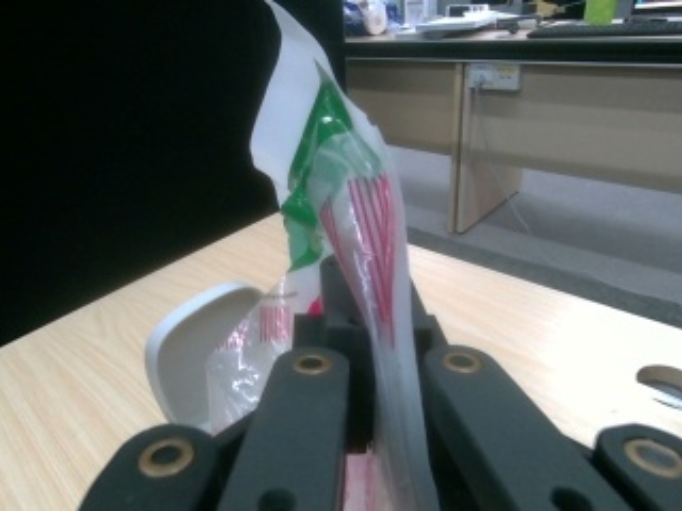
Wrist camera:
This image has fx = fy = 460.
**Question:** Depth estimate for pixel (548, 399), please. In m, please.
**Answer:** Around 0.387 m.

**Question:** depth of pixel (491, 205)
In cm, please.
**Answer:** Close to 210.8 cm.

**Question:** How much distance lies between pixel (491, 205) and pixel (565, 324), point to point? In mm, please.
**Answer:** Close to 1723 mm.

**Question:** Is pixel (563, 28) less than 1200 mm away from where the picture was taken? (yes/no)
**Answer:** no

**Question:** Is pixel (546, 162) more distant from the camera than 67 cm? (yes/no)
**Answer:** yes

